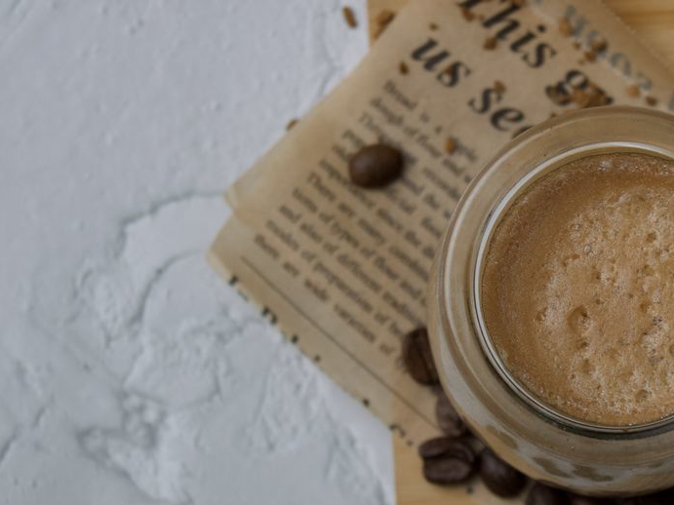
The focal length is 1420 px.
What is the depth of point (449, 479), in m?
0.306
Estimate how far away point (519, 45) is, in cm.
31.1
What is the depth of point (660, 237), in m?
0.269
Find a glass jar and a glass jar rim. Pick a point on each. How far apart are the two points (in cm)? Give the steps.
Glass jar: at (570, 436), depth ~ 25.8 cm
Glass jar rim: at (533, 397), depth ~ 25.9 cm
Gap across the image ~ 1.0 cm
Depth gap = 25.9 - 25.8 = 0.1 cm
Total distance = sqrt(gap across the image**2 + depth gap**2) = sqrt(1.0**2 + 0.1**2) = 1.0 cm
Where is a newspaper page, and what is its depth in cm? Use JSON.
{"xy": [400, 227], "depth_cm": 31.0}
